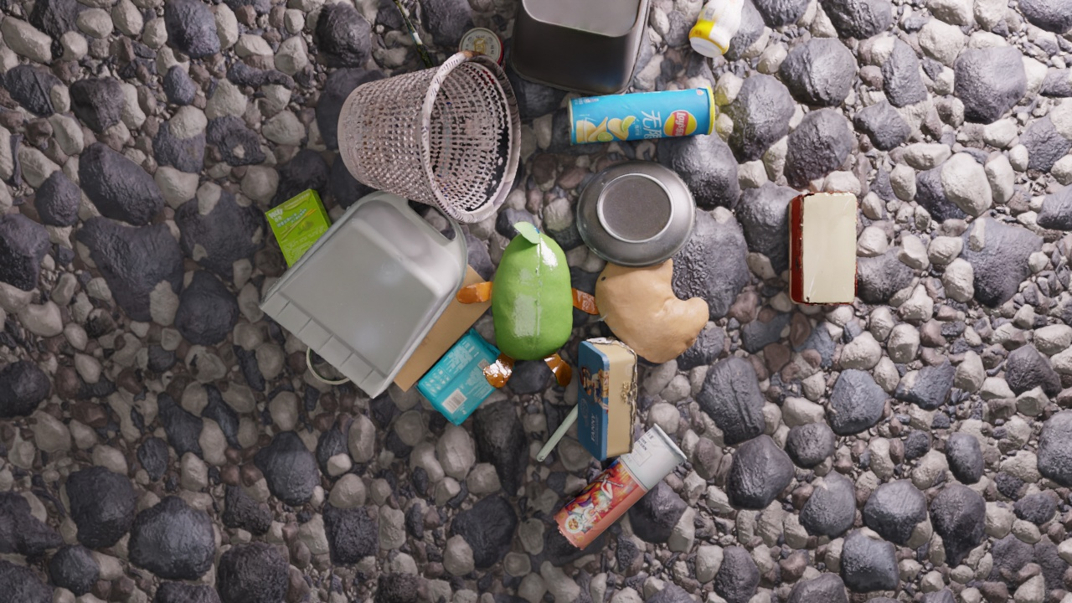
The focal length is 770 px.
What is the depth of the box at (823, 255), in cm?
114.5
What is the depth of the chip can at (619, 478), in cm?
117.3
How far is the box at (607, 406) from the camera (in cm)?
114.0
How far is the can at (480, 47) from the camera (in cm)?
112.8
